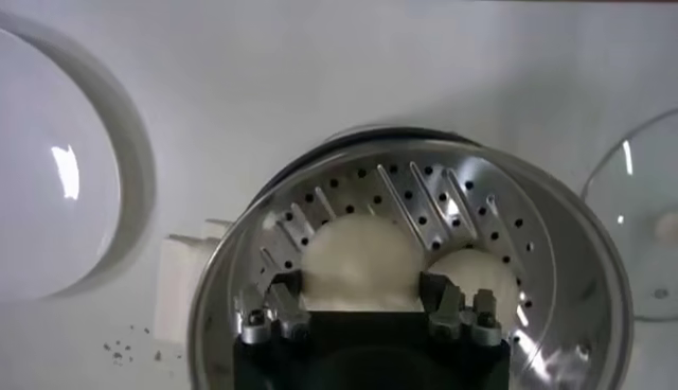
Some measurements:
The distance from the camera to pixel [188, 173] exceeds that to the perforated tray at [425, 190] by 13.8 cm.
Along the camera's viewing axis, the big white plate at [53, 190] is 40.9 cm out.
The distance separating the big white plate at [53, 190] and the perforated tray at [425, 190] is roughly 43.1 cm.
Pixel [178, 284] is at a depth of 24.0 cm.
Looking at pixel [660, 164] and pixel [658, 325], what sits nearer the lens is pixel [660, 164].
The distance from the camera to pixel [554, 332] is 29.9 cm.
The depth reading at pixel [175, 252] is 23.7 cm.
